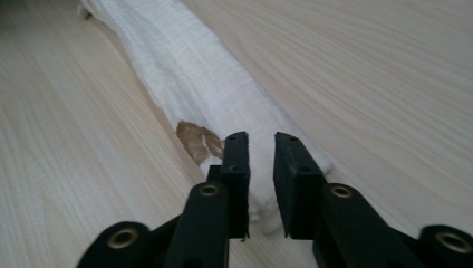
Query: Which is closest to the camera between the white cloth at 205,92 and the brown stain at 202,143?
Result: The brown stain.
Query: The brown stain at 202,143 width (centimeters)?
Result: Roughly 2.2 cm.
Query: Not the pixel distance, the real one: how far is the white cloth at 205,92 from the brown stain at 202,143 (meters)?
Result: Roughly 0.047 m.
